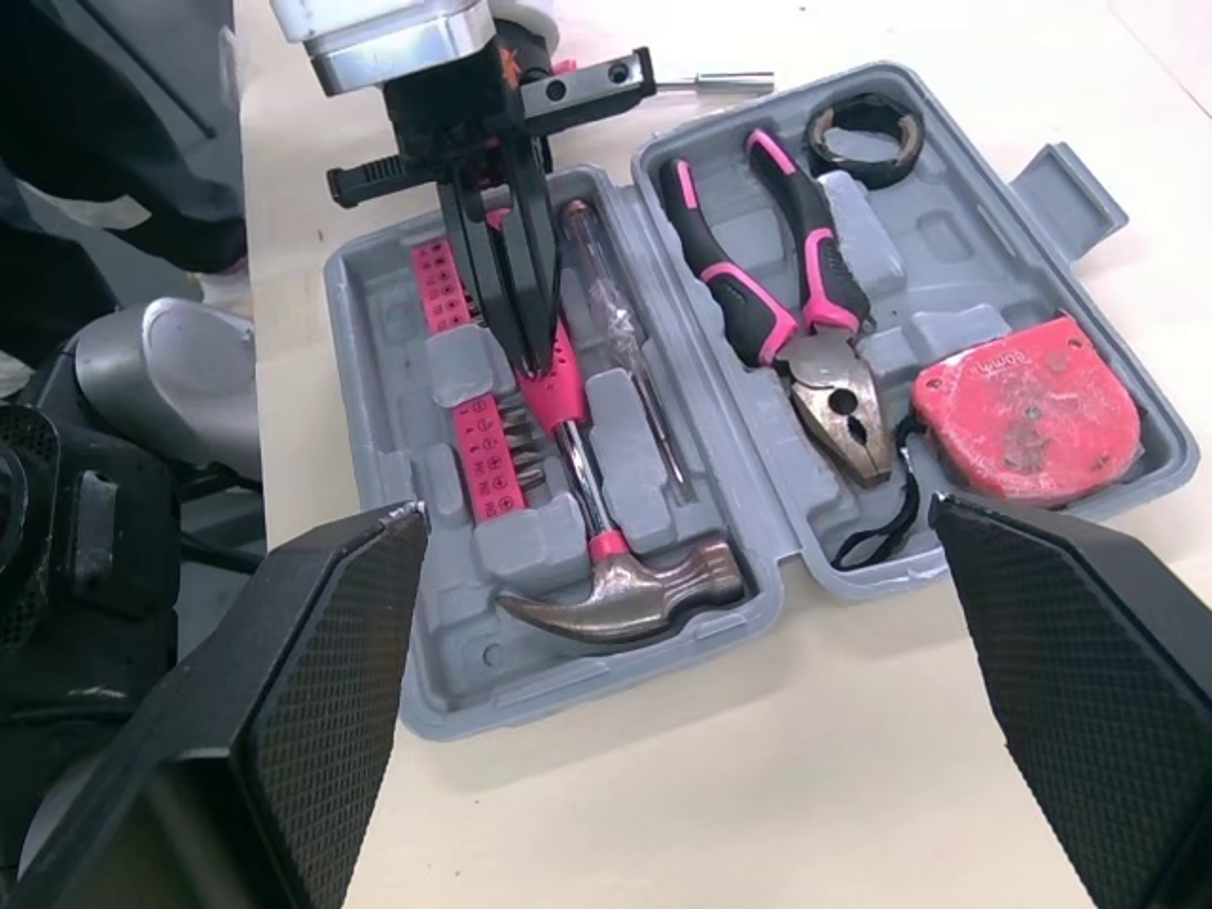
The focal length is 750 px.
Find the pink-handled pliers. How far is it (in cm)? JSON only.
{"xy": [832, 285], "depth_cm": 25.1}
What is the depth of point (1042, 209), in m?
0.252
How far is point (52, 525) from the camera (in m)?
0.296
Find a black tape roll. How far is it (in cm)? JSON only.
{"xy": [860, 133], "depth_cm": 29.4}
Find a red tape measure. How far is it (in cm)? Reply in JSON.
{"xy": [1023, 408], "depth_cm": 22.3}
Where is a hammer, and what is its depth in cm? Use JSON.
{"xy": [618, 578], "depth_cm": 22.3}
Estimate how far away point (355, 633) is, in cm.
7.4
